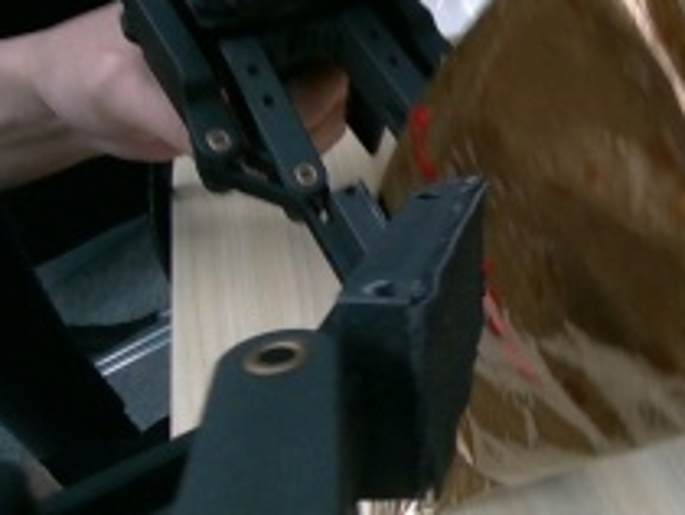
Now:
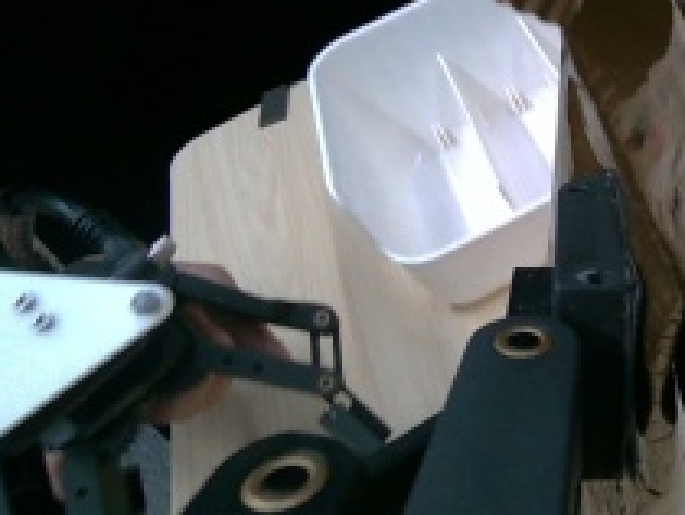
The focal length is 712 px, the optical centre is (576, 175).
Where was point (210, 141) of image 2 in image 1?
hidden
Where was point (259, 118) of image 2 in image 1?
out of view
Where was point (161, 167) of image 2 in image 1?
hidden
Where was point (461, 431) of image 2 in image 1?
on the gripper
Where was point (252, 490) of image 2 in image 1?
on the gripper
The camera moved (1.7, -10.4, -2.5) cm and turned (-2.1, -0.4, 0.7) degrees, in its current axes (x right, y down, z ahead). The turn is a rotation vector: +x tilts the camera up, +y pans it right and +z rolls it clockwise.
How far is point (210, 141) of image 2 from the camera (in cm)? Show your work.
Same point in image 1: hidden, so can't triangulate
Depth by eye ≈ 53.3 cm
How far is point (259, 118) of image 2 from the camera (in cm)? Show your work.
Same point in image 1: out of view, so can't triangulate
Depth by eye ≈ 53.6 cm
